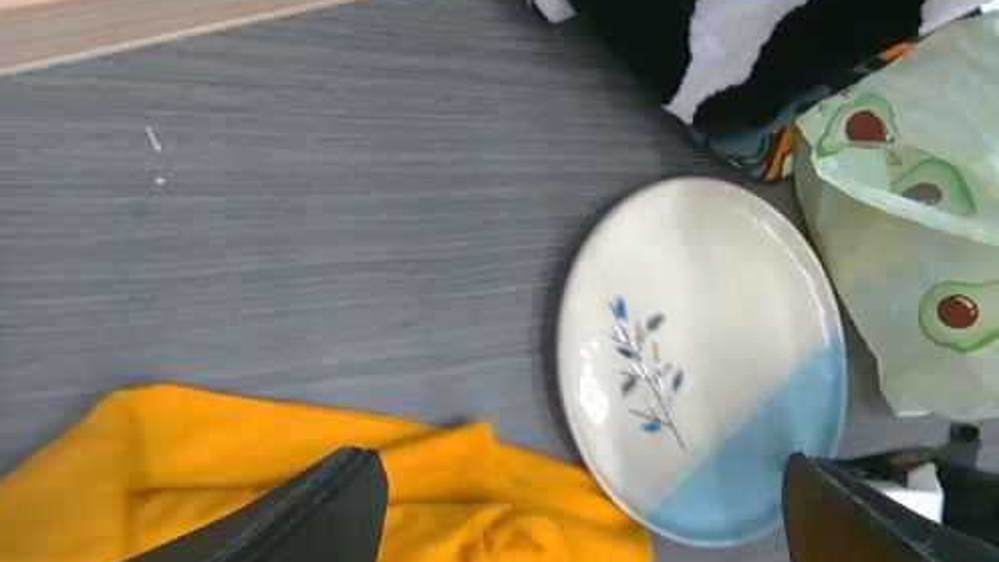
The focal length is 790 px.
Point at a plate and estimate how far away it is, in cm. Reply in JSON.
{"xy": [695, 349], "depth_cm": 45.2}
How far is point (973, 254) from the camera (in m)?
0.449
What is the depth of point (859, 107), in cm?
34.3
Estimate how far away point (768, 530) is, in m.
0.466
